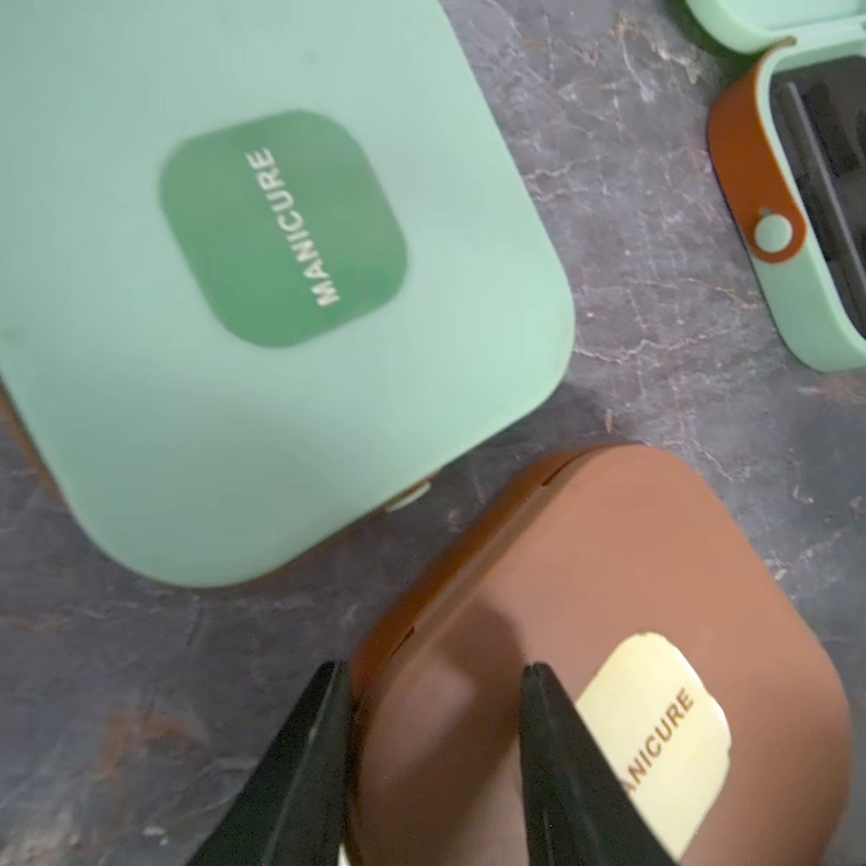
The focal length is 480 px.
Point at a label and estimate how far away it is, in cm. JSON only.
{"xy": [275, 206], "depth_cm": 9.2}
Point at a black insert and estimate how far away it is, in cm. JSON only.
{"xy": [847, 136], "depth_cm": 18.8}
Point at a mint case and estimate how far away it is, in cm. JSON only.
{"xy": [255, 278], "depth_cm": 8.9}
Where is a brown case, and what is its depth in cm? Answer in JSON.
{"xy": [607, 551], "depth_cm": 10.7}
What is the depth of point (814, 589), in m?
0.166
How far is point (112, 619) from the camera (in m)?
0.098
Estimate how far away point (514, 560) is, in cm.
9.9
